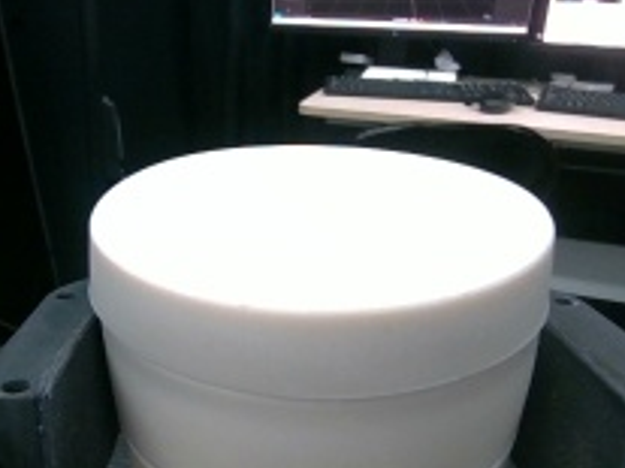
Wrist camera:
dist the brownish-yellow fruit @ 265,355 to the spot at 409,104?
Not in the image.
